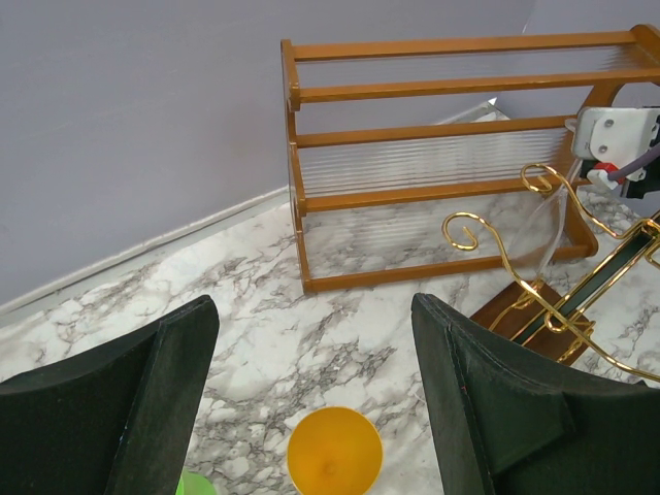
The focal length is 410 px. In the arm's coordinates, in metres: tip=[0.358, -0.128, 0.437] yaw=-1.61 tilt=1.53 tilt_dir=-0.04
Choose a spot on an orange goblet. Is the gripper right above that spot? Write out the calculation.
Orange goblet: pixel (332, 452)
Going straight down, the gripper lands at: (311, 458)
Offset right in the picture ~ 0.021 m
Offset up in the picture ~ 0.009 m
Picture right, in the arm's axes = (cos(yaw), sin(yaw)) = (cos(-1.61), sin(-1.61)) = (-0.039, -0.999)
Picture up, in the arm's axes = (-sin(yaw), cos(yaw)) = (0.999, -0.039)
Move = offset right * picture right + offset up * picture up = 0.021 * (-0.039, -0.999) + 0.009 * (0.999, -0.039) = (0.008, -0.021) m
Target = tip + move = (0.358, -0.128) + (0.008, -0.021) = (0.366, -0.149) m
Length of the move = sqrt(0.008**2 + (-0.021)**2) = 0.022 m
Lined up (within 0.02 m)? 0.022 >= 0.02, so no
